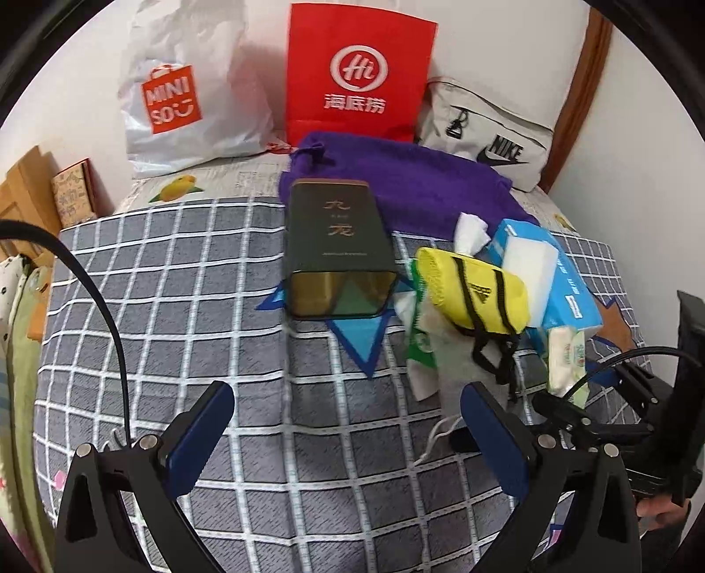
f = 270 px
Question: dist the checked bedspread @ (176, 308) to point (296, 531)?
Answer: about 20.2 cm

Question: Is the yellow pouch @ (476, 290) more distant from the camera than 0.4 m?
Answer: no

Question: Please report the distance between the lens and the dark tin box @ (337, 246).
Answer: about 18.8 cm

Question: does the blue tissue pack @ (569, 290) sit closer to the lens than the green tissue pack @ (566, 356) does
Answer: no

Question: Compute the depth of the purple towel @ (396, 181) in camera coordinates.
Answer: about 36.5 cm

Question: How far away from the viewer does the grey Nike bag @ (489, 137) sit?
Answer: about 38.3 cm

